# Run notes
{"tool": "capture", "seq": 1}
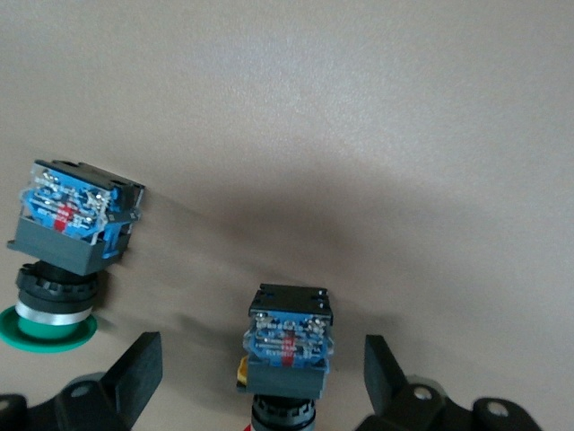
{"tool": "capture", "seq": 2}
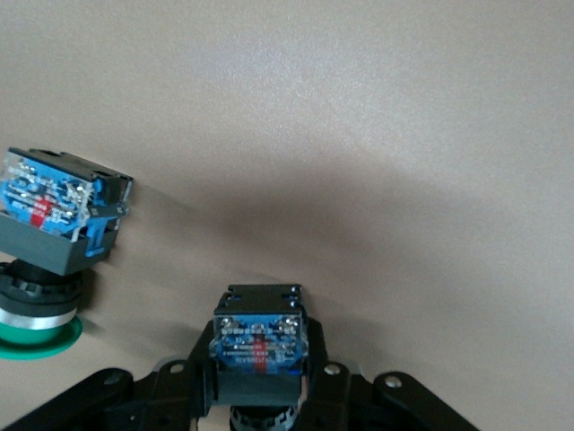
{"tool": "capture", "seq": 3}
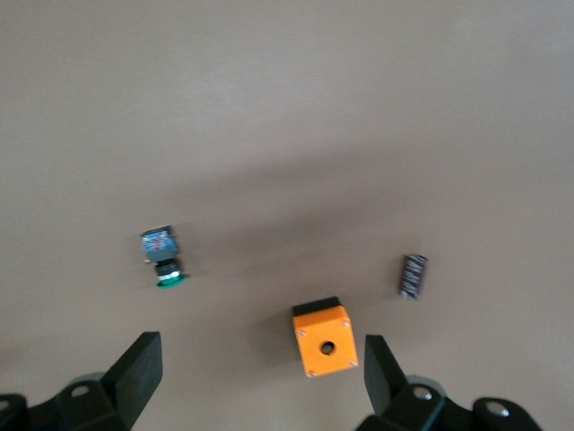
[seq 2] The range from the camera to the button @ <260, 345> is 13cm.
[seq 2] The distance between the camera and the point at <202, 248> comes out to 15cm.
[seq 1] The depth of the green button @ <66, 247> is 14cm.
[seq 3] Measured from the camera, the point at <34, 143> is 43cm away.
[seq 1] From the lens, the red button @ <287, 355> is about 14cm away.
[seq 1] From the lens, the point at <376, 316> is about 16cm away.
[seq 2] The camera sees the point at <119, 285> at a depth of 16cm.
